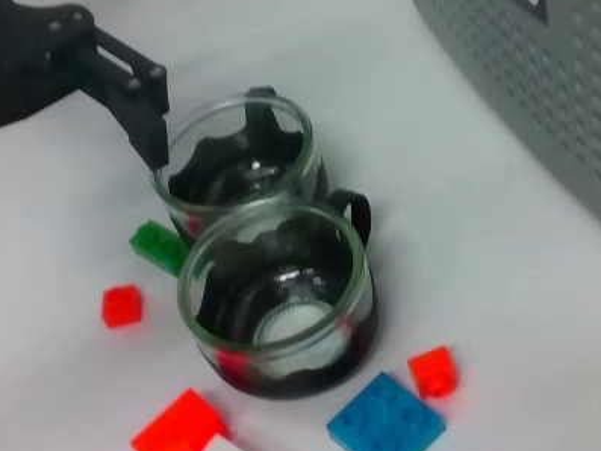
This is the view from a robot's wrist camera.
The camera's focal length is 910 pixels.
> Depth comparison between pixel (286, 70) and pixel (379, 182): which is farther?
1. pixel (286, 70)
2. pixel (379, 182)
1
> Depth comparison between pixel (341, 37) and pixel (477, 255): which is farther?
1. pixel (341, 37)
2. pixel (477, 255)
1
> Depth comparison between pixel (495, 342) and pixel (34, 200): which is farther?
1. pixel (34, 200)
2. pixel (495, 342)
1
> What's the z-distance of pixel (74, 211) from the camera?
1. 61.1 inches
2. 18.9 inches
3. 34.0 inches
2
